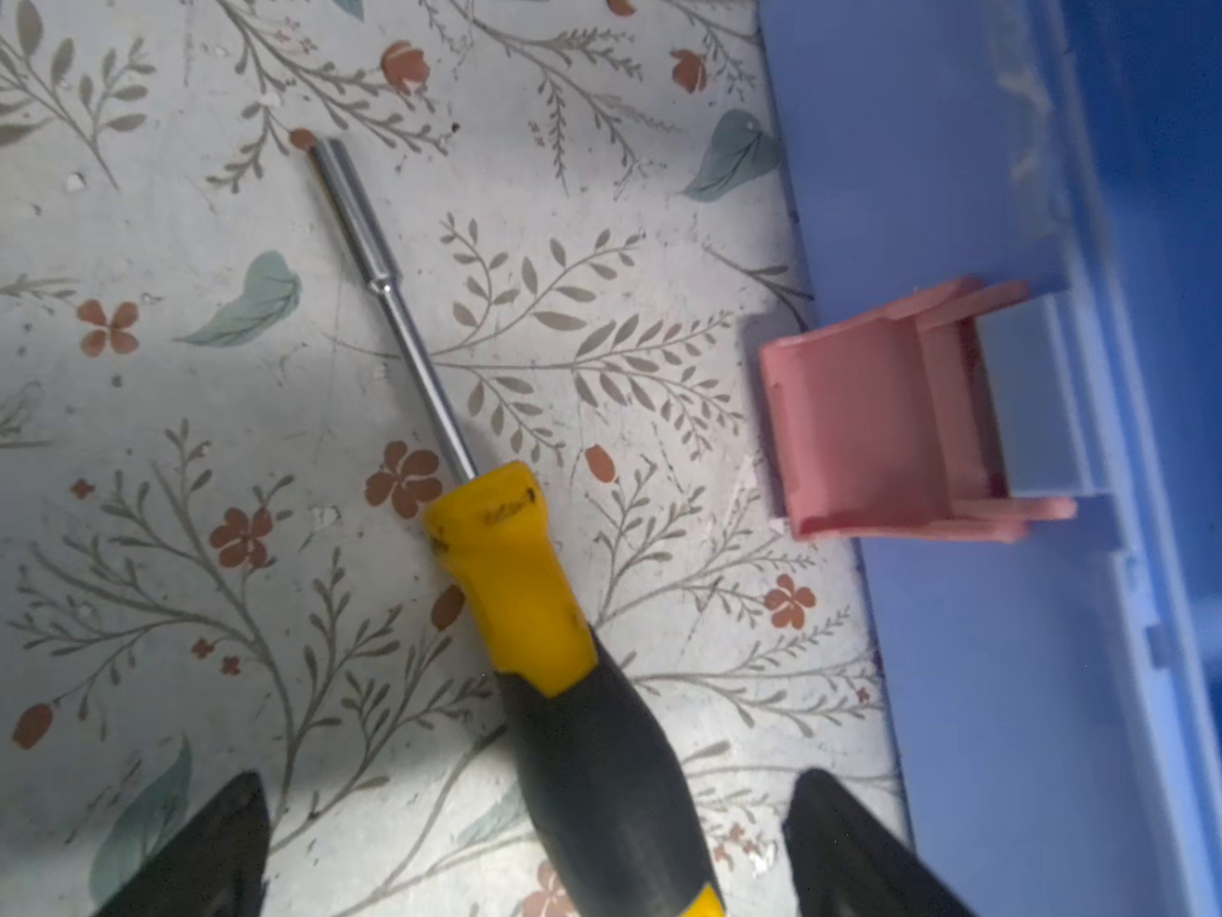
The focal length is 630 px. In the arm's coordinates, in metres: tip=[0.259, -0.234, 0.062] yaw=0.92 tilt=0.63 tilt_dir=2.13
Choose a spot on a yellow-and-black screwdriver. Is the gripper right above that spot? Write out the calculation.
Yellow-and-black screwdriver: at (563, 664)
Spot straight below the gripper: (467, 716)
Offset right in the picture ≈ 0.015 m
Offset up in the picture ≈ 0.015 m
Picture right, in the arm's axes = (cos(yaw), sin(yaw)) = (cos(0.92), sin(0.92)) = (0.606, 0.796)
Picture up, in the arm's axes = (-sin(yaw), cos(yaw)) = (-0.796, 0.606)
Move = offset right * picture right + offset up * picture up = 0.015 * (0.606, 0.796) + 0.015 * (-0.796, 0.606) = (-0.003, 0.021) m
New position = tip + move = (0.259, -0.234) + (-0.003, 0.021) = (0.256, -0.213) m
Length of the move = sqrt((-0.003)^2 + 0.021^2) = 0.021 m
Lined up (within 0.02 m)? 0.021 >= 0.02, so no
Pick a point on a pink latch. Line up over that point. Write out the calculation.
Pink latch: at (881, 413)
Spot straight below the gripper: (467, 716)
Offset right in the picture ≈ 0.089 m
Offset up in the picture ≈ 0.063 m
Picture right, in the arm's axes = (cos(yaw), sin(yaw)) = (cos(0.92), sin(0.92)) = (0.606, 0.796)
Picture up, in the arm's axes = (-sin(yaw), cos(yaw)) = (-0.796, 0.606)
Move = offset right * picture right + offset up * picture up = 0.089 * (0.606, 0.796) + 0.063 * (-0.796, 0.606) = (0.004, 0.109) m
New position = tip + move = (0.259, -0.234) + (0.004, 0.109) = (0.263, -0.125) m
Length of the move = sqrt(0.004^2 + 0.109^2) = 0.109 m
Already lined up (within 0.02 m)? 0.109 >= 0.02, so no
